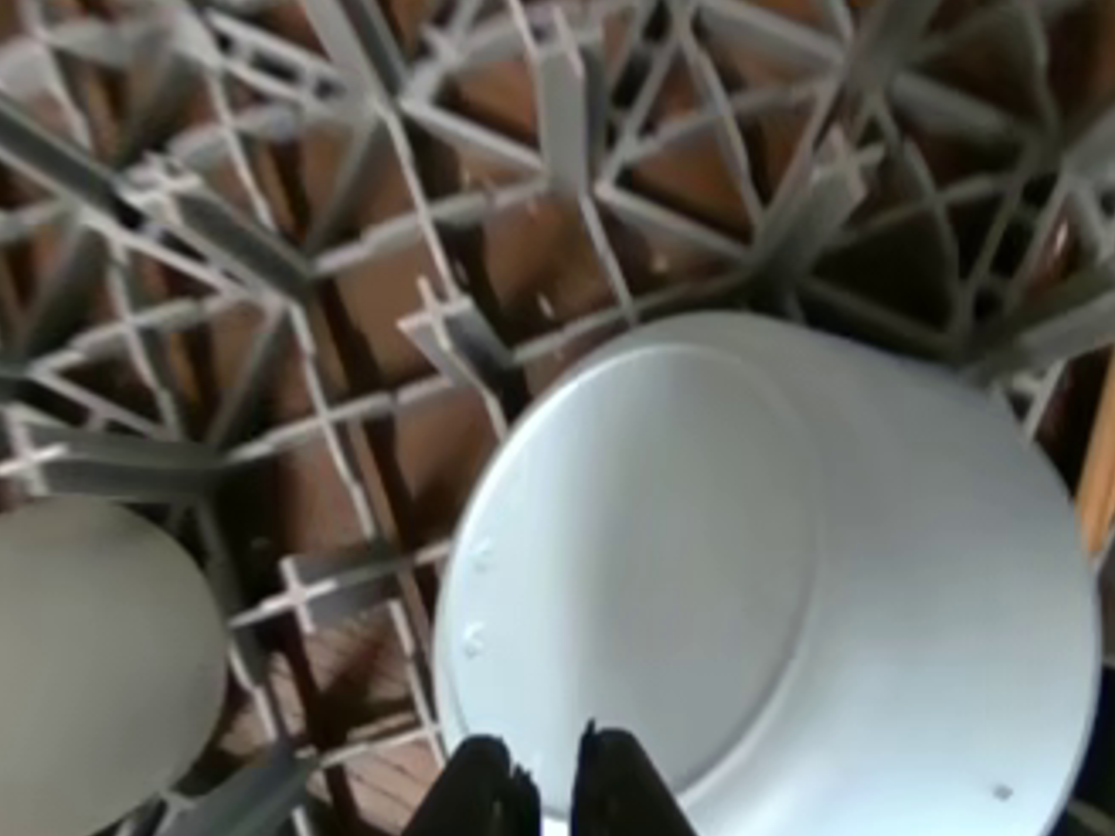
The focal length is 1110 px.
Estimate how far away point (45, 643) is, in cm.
20.0
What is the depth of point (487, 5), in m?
0.275
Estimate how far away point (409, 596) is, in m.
0.267
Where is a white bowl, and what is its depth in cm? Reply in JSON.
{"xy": [769, 572], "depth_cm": 16.4}
